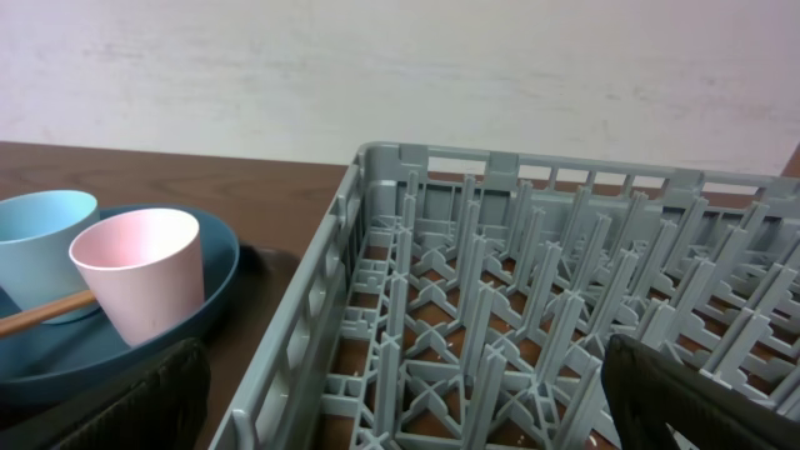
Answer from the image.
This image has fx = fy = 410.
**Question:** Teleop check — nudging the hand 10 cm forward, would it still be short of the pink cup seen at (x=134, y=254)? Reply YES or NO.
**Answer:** YES

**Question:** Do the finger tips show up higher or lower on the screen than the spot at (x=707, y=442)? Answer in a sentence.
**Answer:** The finger tips are higher in the photo.

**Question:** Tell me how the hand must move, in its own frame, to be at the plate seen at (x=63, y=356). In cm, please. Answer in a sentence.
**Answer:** It's 23.5 cm to the left, 13.1 cm down and 14.4 cm forward in the gripper's frame.

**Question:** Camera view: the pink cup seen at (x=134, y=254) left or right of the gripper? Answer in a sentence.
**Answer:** Compared with the jaws, the pink cup seen at (x=134, y=254) is off to the left.

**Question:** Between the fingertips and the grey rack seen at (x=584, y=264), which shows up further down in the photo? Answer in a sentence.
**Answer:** In the photo, the fingertips appear further down.

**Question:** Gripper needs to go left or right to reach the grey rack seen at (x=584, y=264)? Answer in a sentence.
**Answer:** Compared with the jaws, the grey rack seen at (x=584, y=264) is off to the right.

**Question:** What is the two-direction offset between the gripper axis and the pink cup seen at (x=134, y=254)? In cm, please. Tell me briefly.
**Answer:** Move 19.3 cm to the left and 7.2 cm down.

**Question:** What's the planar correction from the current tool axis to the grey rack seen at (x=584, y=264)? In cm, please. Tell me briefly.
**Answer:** It's 16.6 cm to the right and 11.2 cm down.

